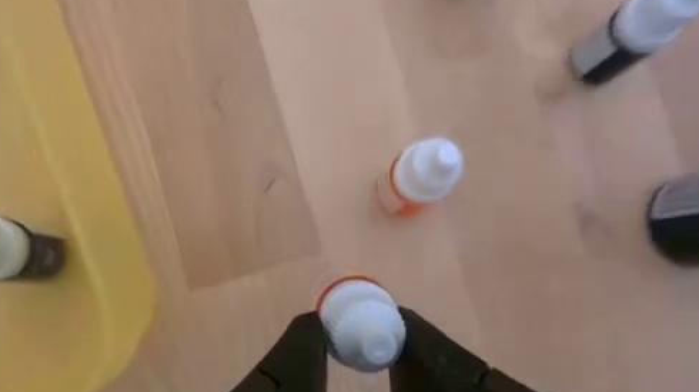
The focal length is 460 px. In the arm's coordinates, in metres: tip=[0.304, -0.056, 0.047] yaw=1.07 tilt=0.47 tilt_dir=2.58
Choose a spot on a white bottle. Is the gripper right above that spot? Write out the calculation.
White bottle: pixel (358, 310)
Going straight down, the gripper lands at: (356, 327)
Error right in the picture ≈ -0.002 m
Error up in the picture ≈ 0.004 m
Picture right, in the arm's axes = (cos(yaw), sin(yaw)) = (cos(1.07), sin(1.07)) = (0.480, 0.877)
Picture up, in the arm's axes = (-sin(yaw), cos(yaw)) = (-0.877, 0.480)
Move = error right * picture right + error up * picture up = -0.002 * (0.480, 0.877) + 0.004 * (-0.877, 0.480) = (-0.004, 0.000) m
New position = tip + move = (0.304, -0.056) + (-0.004, 0.000) = (0.300, -0.056) m
Distance to move = sqrt((-0.004)^2 + 0.000^2) = 0.004 m
Lined up (within 0.02 m)? 0.004 < 0.02, so yes
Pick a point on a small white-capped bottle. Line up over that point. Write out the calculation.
Small white-capped bottle: pixel (425, 173)
Going straight down, the gripper lands at: (356, 327)
Error right in the picture ≈ 0.020 m
Error up in the picture ≈ 0.039 m
Picture right, in the arm's axes = (cos(yaw), sin(yaw)) = (cos(1.07), sin(1.07)) = (0.480, 0.877)
Picture up, in the arm's axes = (-sin(yaw), cos(yaw)) = (-0.877, 0.480)
Move = error right * picture right + error up * picture up = 0.020 * (0.480, 0.877) + 0.039 * (-0.877, 0.480) = (-0.025, 0.036) m
New position = tip + move = (0.304, -0.056) + (-0.025, 0.036) = (0.279, -0.020) m
Distance to move = sqrt((-0.025)^2 + 0.036^2) = 0.044 m
Already lined up (within 0.02 m)? 0.044 >= 0.02, so no
